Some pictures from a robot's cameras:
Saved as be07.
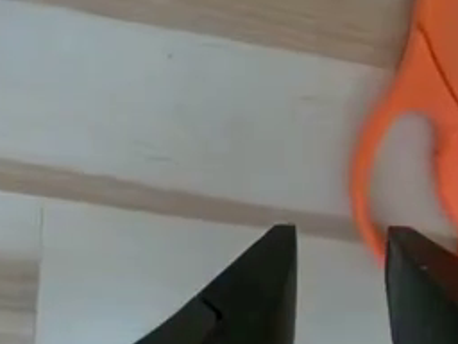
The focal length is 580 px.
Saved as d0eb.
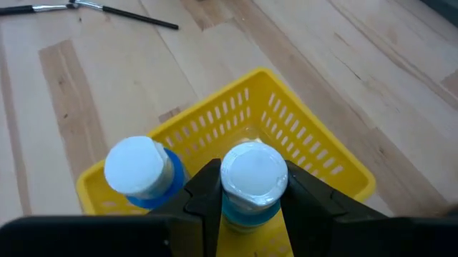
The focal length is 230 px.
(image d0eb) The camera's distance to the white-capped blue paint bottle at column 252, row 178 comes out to 3 inches.
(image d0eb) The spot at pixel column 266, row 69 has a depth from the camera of 7 inches.
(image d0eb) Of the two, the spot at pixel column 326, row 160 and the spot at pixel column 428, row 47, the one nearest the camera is the spot at pixel column 326, row 160.
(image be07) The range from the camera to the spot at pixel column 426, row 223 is 6 inches.
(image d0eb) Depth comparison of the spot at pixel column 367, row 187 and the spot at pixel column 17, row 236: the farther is the spot at pixel column 367, row 187.
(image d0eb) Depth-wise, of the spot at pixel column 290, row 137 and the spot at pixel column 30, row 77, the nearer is the spot at pixel column 290, row 137.
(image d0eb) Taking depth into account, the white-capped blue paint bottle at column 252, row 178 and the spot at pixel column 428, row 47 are 11 inches apart.
